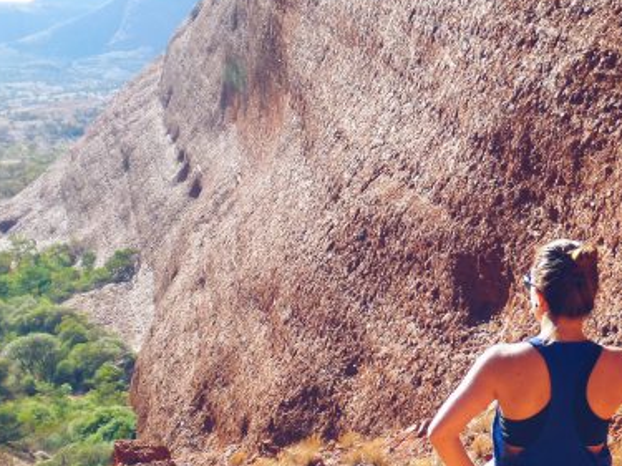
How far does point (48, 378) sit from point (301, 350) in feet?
44.5

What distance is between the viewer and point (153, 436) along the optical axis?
16.3 m

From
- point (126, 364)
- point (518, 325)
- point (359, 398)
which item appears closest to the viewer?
point (518, 325)

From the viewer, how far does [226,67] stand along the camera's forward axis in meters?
23.1

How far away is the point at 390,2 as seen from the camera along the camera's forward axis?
43.7ft

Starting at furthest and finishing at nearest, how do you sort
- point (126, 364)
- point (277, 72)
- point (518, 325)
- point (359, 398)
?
point (126, 364), point (277, 72), point (359, 398), point (518, 325)

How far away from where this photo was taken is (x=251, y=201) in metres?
17.0

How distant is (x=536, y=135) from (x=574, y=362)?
7237 mm

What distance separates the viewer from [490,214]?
32.4 feet

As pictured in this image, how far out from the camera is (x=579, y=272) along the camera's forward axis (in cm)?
258

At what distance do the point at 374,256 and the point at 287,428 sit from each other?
7.97 ft

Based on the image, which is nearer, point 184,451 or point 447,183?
point 447,183

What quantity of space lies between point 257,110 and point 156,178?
33.0 ft

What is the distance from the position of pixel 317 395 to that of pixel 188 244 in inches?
377

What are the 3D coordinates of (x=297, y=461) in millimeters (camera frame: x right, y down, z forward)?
(-120, 2289, 9423)

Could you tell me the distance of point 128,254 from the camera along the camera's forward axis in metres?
29.0

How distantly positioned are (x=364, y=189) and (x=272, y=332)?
2489 millimetres

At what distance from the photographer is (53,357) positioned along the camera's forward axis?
24.6 m

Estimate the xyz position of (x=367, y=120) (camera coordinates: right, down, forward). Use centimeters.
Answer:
(80, -157, 1313)

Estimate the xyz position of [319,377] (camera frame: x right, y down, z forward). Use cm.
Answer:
(12, 179, 1168)

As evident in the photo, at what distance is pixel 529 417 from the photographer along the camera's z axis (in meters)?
2.58

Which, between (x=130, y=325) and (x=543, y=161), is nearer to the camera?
(x=543, y=161)

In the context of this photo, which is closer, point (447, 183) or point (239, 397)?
point (447, 183)
